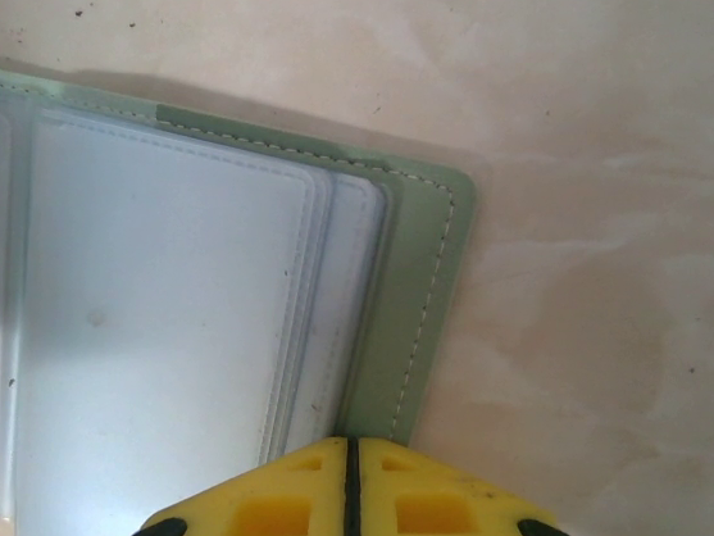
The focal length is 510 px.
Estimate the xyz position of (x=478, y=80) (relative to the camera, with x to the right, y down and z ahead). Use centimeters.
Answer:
(1.9, -2.9, 7.9)

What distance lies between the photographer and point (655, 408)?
0.08 m

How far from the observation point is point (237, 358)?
88 mm

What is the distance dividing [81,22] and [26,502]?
0.10 metres

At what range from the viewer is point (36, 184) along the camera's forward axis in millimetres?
95

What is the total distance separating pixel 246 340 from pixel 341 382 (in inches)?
0.71

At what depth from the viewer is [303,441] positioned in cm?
8.9

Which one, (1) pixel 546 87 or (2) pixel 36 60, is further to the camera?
(2) pixel 36 60

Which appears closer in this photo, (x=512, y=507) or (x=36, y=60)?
(x=512, y=507)

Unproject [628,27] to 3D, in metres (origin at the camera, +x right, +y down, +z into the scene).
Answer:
(0.039, -0.034, 0.072)

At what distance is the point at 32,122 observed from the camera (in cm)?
9.4

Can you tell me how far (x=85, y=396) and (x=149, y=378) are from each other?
0.66 inches

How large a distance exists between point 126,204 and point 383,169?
0.05 metres

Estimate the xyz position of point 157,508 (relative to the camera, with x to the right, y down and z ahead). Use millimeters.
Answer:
(-40, 48, 99)

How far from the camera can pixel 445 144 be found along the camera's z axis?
3.22 inches

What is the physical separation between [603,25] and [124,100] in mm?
84

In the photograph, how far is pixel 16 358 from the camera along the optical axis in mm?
105

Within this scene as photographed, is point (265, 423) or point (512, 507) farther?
point (265, 423)

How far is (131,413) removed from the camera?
0.10 metres

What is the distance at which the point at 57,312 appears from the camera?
0.10 m
